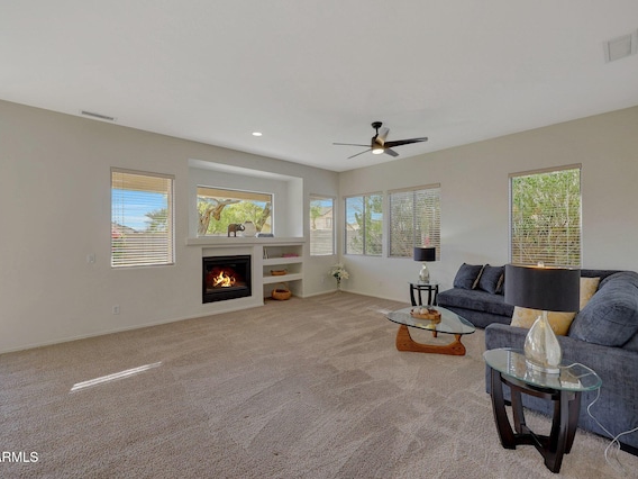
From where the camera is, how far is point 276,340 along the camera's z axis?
13.0 ft

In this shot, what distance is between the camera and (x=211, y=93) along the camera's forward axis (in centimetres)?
330

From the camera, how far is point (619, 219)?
12.5 feet

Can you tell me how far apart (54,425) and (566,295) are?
11.6 ft

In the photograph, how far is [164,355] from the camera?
344 centimetres

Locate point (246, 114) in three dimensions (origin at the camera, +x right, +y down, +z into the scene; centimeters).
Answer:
(-93, -161, 384)

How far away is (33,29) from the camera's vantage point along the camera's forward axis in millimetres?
2280

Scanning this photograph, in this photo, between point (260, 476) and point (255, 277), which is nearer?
point (260, 476)

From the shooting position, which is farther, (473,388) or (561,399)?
(473,388)

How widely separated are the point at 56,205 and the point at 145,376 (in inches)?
102

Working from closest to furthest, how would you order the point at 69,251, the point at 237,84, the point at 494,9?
1. the point at 494,9
2. the point at 237,84
3. the point at 69,251

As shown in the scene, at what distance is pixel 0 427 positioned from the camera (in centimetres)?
216

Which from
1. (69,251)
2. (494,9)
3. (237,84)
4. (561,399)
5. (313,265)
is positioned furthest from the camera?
(313,265)

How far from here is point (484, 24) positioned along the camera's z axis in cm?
223

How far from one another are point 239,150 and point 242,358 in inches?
147

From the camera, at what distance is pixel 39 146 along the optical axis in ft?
12.2

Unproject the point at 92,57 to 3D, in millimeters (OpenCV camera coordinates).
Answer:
(-2001, -1602, 2636)

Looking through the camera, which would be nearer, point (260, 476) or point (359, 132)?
point (260, 476)

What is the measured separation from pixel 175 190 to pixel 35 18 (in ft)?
9.14

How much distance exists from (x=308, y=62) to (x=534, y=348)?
281 cm

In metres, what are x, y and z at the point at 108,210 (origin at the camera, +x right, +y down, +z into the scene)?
(-2.99, -0.41, 4.23)

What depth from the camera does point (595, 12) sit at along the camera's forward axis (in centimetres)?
212

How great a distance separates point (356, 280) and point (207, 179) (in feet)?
12.9
